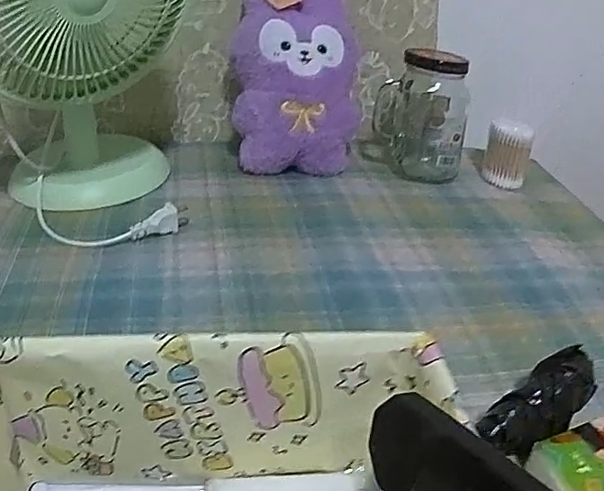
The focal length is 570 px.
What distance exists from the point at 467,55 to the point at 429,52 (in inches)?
4.73

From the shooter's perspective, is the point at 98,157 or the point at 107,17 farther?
the point at 98,157

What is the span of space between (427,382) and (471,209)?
15.54 inches

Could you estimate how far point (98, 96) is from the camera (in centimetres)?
45.7

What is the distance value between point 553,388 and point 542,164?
0.573m

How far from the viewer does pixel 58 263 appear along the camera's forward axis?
423 millimetres

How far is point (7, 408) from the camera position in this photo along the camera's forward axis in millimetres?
207

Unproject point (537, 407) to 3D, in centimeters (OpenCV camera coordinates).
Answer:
(13.2, 8.2, 28.2)

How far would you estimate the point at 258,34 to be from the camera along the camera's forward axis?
1.864ft

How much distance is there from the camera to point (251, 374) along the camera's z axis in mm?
218

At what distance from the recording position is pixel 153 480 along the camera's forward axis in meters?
0.235

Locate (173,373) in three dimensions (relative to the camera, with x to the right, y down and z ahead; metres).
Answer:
(-0.049, 0.050, 0.212)

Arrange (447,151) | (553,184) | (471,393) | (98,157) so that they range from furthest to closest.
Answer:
(553,184)
(447,151)
(98,157)
(471,393)

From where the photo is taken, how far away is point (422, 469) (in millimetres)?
81

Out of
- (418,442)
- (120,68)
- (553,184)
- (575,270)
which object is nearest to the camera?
(418,442)

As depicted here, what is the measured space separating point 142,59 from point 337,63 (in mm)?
212

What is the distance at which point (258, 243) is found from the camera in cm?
47.3

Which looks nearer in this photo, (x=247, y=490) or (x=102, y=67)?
(x=247, y=490)

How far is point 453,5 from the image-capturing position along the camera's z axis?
649 millimetres

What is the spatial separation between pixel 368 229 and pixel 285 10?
0.255m

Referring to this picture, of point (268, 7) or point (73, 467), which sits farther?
point (268, 7)

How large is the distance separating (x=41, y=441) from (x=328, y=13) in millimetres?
524

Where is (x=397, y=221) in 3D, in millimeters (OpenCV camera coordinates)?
(92, -23, 535)
